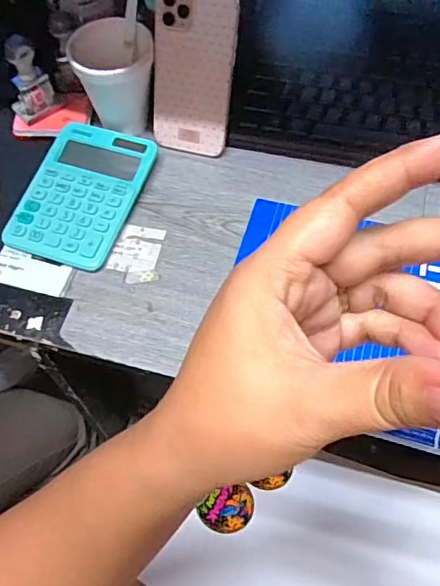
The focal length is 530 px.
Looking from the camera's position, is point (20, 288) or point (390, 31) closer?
point (20, 288)

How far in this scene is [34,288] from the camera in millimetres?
462

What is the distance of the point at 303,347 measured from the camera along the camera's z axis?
176 mm

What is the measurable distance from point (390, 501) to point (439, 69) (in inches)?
16.69

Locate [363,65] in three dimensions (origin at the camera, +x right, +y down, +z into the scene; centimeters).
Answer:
(14.1, -22.5, 54.2)

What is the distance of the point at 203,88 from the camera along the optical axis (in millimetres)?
502

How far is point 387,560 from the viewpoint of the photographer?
0.487 metres

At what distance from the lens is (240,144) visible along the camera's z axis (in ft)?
1.740

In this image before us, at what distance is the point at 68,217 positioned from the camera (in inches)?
19.11

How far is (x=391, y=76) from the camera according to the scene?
1.747ft

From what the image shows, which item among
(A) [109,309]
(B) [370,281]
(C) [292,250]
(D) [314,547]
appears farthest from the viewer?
(D) [314,547]

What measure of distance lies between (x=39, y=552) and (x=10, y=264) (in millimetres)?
307

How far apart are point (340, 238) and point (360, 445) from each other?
43.5 cm

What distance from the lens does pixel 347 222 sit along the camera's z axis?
0.575 feet

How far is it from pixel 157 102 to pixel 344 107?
0.593 ft

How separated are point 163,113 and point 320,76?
0.530 feet

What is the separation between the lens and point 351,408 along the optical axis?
0.518ft

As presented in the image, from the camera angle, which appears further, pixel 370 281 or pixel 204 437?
pixel 370 281

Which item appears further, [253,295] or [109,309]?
[109,309]

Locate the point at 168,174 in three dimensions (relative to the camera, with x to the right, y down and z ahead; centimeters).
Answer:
(-5.2, -11.7, 52.8)

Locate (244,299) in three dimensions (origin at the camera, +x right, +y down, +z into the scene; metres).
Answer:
(0.008, 0.002, 0.180)

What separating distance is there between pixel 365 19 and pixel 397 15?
0.028 meters

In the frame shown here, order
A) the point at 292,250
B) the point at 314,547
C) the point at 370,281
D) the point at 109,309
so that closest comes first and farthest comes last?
the point at 292,250 < the point at 370,281 < the point at 109,309 < the point at 314,547
